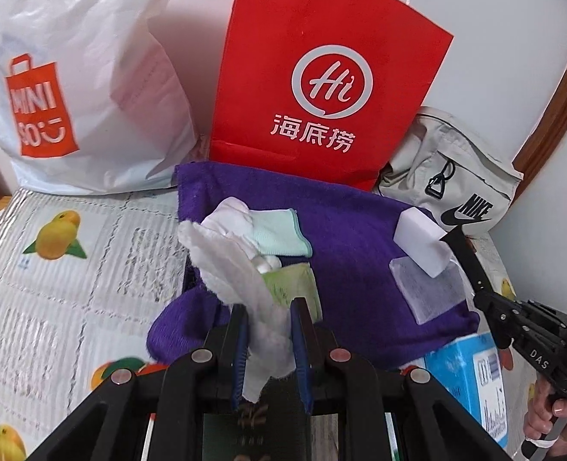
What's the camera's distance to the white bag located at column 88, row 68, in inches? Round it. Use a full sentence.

The white bag located at column 88, row 68 appears at a camera distance of 5 in.

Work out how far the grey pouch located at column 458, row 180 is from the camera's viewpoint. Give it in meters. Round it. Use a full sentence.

The grey pouch located at column 458, row 180 has a depth from the camera of 0.34 m.

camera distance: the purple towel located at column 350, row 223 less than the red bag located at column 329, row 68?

No

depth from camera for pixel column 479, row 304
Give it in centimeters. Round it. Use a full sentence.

Looking through the camera, pixel column 479, row 304 is about 20 cm away.

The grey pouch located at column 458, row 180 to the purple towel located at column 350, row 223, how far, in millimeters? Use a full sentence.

Going straight from the grey pouch located at column 458, row 180 to the purple towel located at column 350, row 223 covers 196 mm.

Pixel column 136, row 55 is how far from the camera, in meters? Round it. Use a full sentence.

Relative to the camera, pixel column 136, row 55 sits at a depth of 0.15 m.

